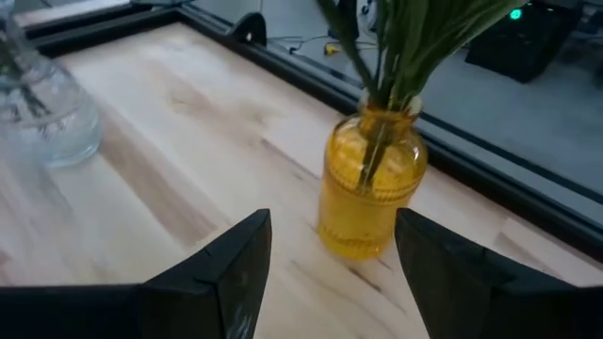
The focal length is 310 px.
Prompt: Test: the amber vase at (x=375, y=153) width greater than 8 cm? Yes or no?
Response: no

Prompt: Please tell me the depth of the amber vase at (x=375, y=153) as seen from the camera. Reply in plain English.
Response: From the viewpoint of this photo, the amber vase at (x=375, y=153) is 17.2 cm away.

